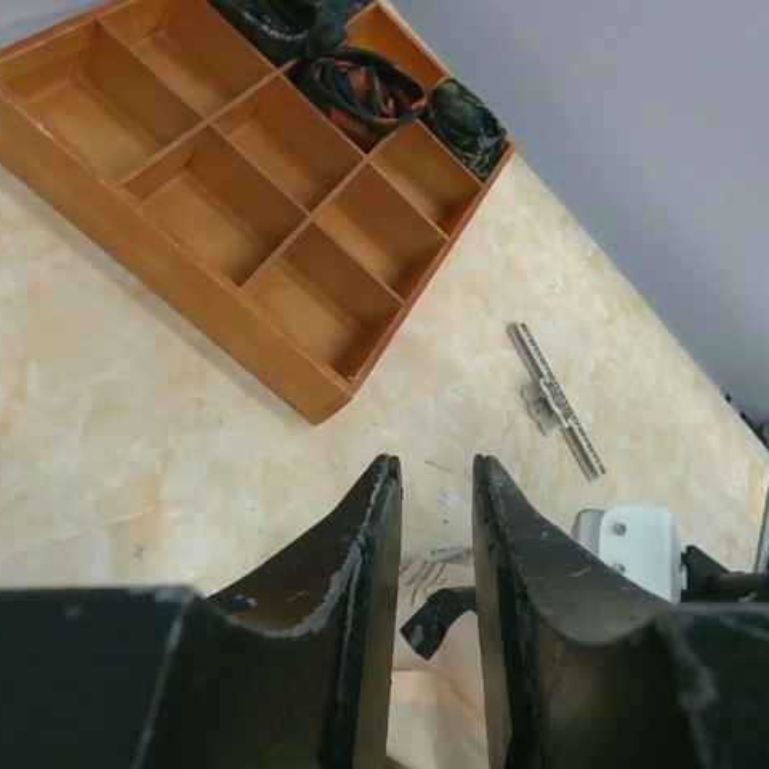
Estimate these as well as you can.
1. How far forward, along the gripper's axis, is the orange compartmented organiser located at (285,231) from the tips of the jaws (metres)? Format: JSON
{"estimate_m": 0.29}
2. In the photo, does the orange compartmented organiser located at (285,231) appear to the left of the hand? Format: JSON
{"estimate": true}
